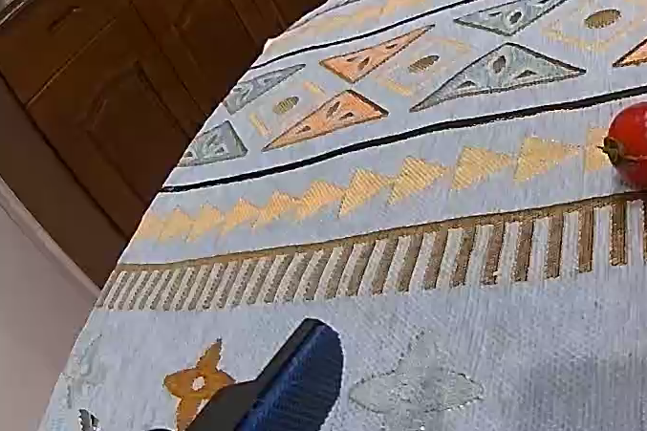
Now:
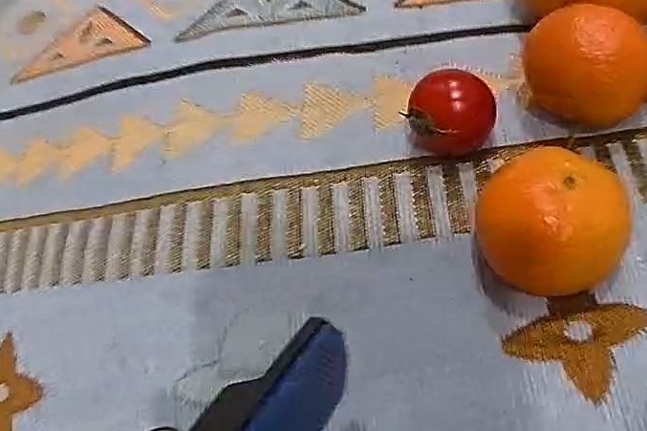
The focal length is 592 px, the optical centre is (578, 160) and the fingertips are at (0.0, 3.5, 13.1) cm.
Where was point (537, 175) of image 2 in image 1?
out of view
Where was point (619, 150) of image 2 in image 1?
out of view
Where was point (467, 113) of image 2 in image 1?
out of view
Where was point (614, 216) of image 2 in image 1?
out of view
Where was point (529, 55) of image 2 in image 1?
out of view
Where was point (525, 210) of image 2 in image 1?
out of view
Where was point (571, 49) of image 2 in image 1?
out of view
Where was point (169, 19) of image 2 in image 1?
[407, 94]
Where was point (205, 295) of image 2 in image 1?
[398, 314]
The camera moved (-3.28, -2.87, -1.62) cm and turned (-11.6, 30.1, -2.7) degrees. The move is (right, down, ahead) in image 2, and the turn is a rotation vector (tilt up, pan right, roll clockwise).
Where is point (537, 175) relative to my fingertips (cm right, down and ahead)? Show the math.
Match in image 1: out of view, so can't triangulate
Estimated depth ≈ 15.9 cm
Right of the camera = (x − centre x) × depth ÷ focal length = (537 − 578) × 15.9 ÷ 592 = -1.1 cm
Down from the camera = (y − centre y) × depth ÷ focal length = (175 − 160) × 15.9 ÷ 592 = 0.4 cm
From the fingertips = (right, down, depth) − fingertips = (-1.1, 0.4, 15.9) − (0.0, 3.5, 13.1) = (-1.1, -3.1, 2.8) cm
Between the fingers? no
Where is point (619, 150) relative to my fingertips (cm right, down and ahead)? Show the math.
Match in image 1: out of view, so can't triangulate
Estimated depth ≈ 20.7 cm
Right of the camera = (x − centre x) × depth ÷ focal length = (619 − 578) × 20.7 ÷ 592 = 1.4 cm
Down from the camera = (y − centre y) × depth ÷ focal length = (150 − 160) × 20.7 ÷ 592 = -0.3 cm
From the fingertips = (right, down, depth) − fingertips = (1.4, -0.3, 20.7) − (0.0, 3.5, 13.1) = (1.4, -3.8, 7.6) cm
Between the fingers? no
